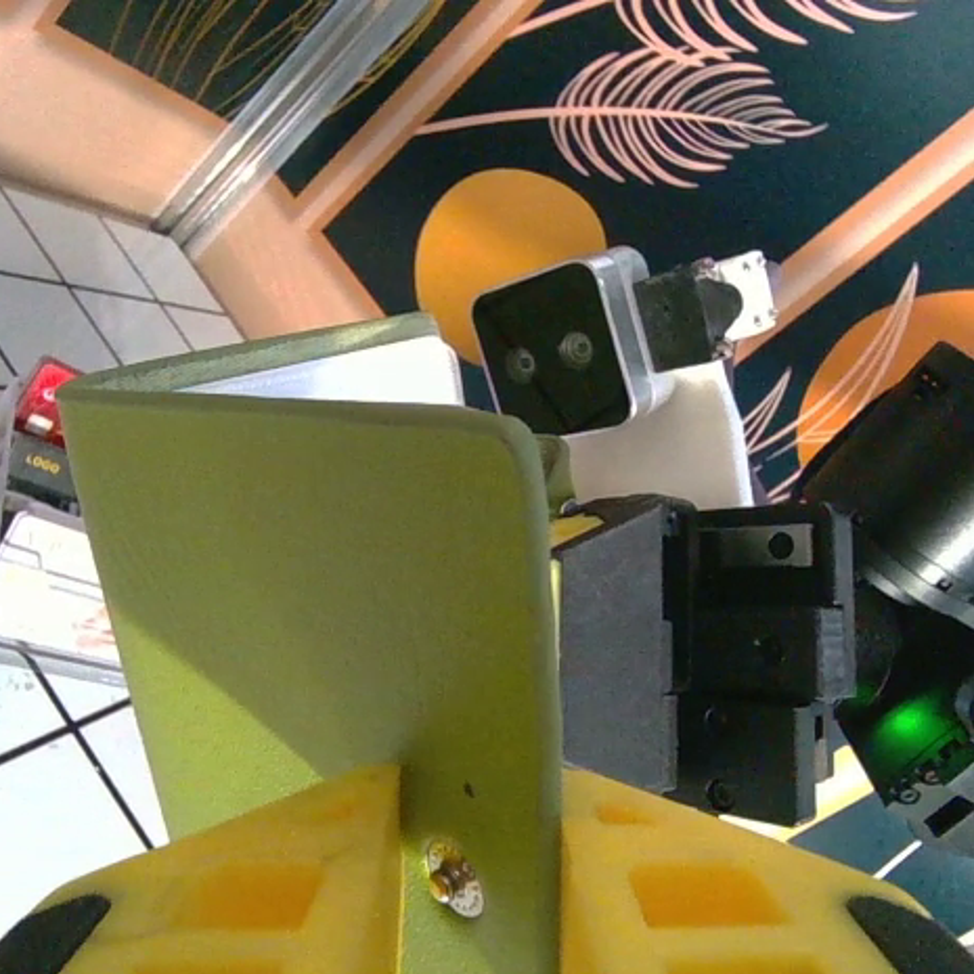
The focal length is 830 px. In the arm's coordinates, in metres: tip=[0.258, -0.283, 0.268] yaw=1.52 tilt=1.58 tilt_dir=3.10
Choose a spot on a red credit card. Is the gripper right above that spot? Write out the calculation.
Red credit card: pixel (36, 413)
Going straight down, the gripper lands: below the image
Error right in the image ~ -0.095 m
Error up in the image ~ 0.300 m
Image right, in the arm's axes = (cos(yaw), sin(yaw)) = (cos(1.52), sin(1.52)) = (0.051, 0.999)
Image up, in the arm's axes = (-sin(yaw), cos(yaw)) = (-0.999, 0.051)
Move = error right * image right + error up * image up = -0.095 * (0.051, 0.999) + 0.300 * (-0.999, 0.051) = (-0.305, -0.080) m
Goal = tip + move = (0.258, -0.283) + (-0.305, -0.080) = (-0.047, -0.363) m
Length of the move = sqrt((-0.305)**2 + (-0.080)**2) = 0.315 m
Lined up (within 0.02 m)? 0.315 >= 0.02, so no
